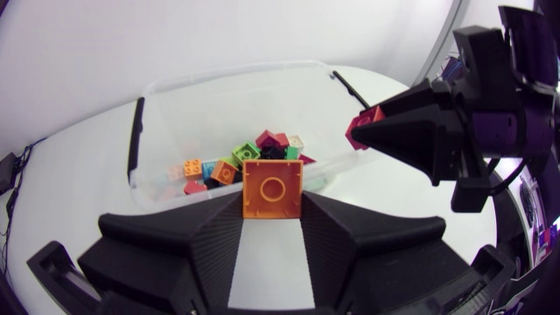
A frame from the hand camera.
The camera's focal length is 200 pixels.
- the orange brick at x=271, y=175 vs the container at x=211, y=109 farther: container
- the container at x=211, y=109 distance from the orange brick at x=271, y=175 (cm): 20.6
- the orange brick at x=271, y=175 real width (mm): 31
